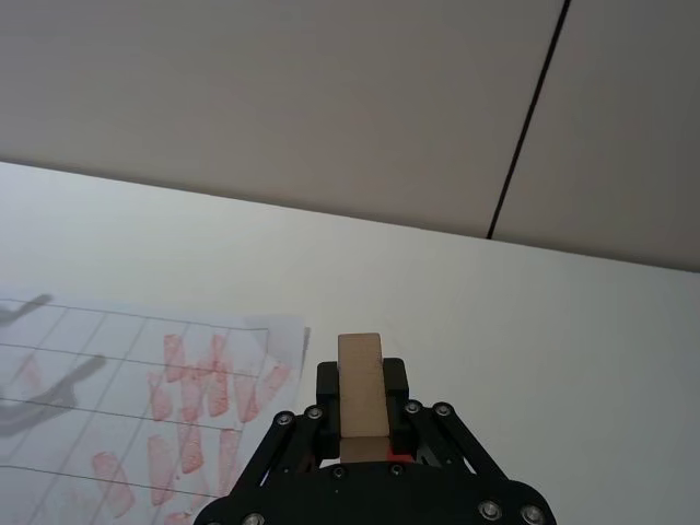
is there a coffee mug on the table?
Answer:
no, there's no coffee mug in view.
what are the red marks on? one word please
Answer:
paper
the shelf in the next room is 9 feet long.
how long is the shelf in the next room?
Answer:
9 feet
Tell me how far into the scene the small wooden block stamp near x=361, y=388 sits, measured from the camera. Use m.
Answer:
About 0.155 m from the camera.
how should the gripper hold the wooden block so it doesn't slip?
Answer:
firmly, by its sides
